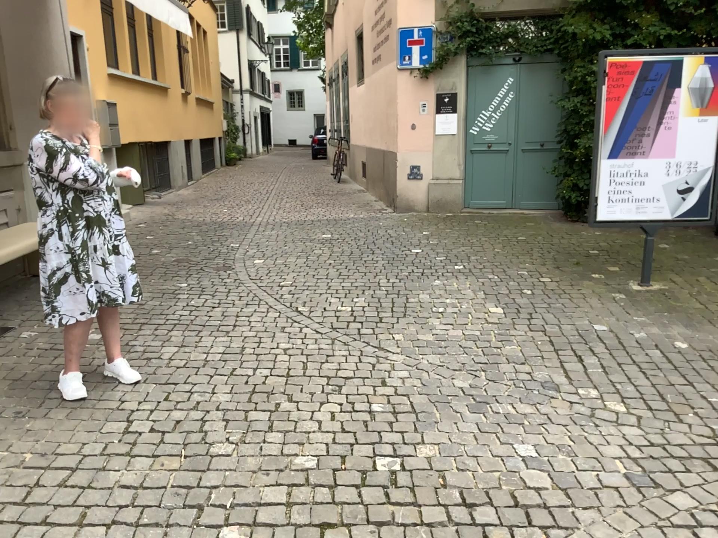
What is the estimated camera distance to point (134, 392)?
317 centimetres

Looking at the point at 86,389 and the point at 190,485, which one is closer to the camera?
the point at 190,485

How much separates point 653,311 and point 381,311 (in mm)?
2133

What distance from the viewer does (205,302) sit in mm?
4762

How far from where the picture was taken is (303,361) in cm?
366

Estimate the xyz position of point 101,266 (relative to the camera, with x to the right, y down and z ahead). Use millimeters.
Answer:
(-1260, -15, 2975)

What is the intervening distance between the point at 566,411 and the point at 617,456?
0.41 m

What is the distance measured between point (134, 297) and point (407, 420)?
157 cm

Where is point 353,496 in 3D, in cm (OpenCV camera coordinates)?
(0, 89, 233)

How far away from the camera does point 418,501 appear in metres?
2.31

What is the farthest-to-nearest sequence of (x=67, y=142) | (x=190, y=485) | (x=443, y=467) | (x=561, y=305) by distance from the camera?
(x=561, y=305) → (x=67, y=142) → (x=443, y=467) → (x=190, y=485)

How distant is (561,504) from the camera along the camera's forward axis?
233 centimetres

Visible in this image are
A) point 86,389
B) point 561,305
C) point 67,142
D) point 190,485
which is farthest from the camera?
point 561,305

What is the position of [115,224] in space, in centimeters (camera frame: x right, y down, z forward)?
(-122, -23, 304)

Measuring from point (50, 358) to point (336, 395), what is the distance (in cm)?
178

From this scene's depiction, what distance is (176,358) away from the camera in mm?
3641

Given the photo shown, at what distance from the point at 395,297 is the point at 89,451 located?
2.89 meters

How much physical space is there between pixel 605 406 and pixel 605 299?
1.92 meters

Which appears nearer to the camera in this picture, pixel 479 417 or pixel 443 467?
pixel 443 467

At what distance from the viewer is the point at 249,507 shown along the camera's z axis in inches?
88.3

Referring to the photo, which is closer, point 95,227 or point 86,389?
point 95,227

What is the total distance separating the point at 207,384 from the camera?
3.30 meters

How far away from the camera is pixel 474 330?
13.8ft
